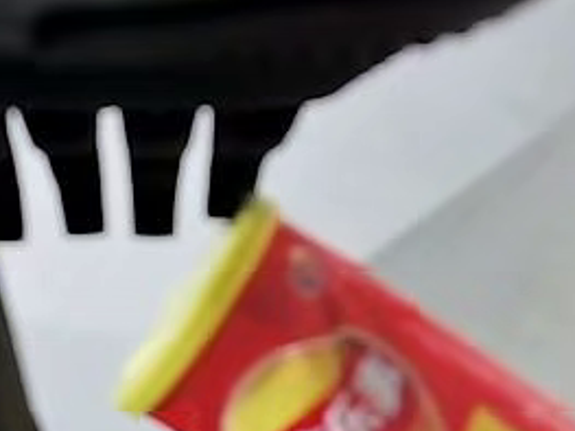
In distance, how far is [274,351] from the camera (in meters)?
0.157

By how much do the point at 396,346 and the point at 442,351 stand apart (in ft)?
0.036

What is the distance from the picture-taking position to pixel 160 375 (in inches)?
6.30

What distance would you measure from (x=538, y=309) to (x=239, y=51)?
1.451ft

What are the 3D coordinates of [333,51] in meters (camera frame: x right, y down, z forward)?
(0.004, -0.018, 0.075)

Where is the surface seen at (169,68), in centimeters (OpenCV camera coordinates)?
(-1.2, -1.5, 6.9)

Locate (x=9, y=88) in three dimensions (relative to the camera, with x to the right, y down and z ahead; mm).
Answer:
(-29, -13, 65)

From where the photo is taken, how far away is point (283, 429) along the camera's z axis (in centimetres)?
15.8

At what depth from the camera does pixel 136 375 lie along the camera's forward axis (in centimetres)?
16.9

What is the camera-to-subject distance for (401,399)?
157 millimetres

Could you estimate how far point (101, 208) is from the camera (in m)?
0.151

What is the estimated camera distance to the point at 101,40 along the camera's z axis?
0.061 metres

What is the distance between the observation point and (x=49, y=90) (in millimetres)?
68

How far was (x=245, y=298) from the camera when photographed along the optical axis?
0.158 meters
